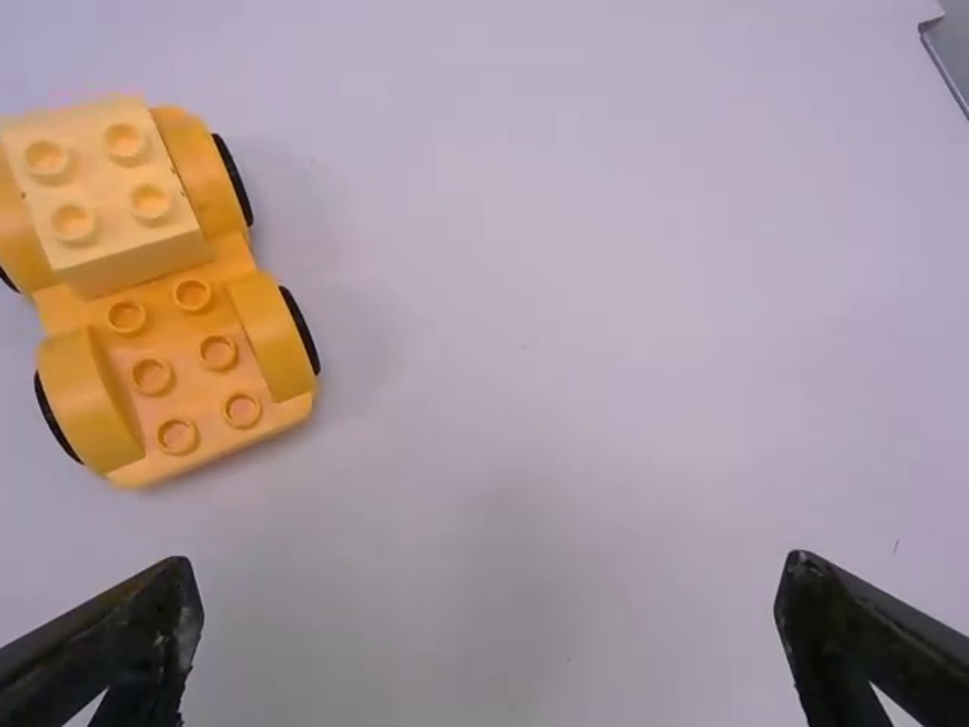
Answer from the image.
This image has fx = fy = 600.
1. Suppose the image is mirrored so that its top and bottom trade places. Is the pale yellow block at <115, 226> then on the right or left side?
left
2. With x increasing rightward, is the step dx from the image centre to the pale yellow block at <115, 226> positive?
no
